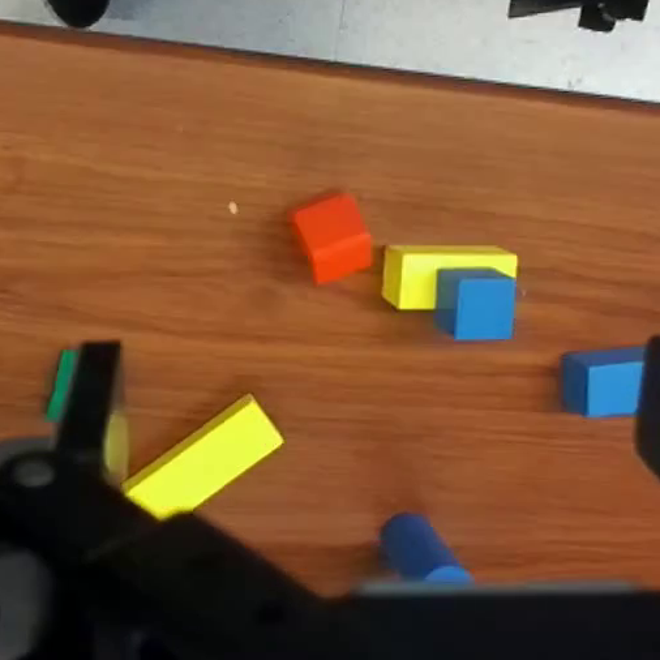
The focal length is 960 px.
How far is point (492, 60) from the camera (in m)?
1.271
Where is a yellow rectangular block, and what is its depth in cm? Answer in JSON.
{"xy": [209, 459], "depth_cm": 50.7}
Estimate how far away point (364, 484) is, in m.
0.537
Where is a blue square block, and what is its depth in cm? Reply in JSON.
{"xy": [598, 372], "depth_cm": 51.4}
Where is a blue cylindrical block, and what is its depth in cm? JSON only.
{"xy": [418, 555], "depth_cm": 51.0}
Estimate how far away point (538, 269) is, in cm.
52.5
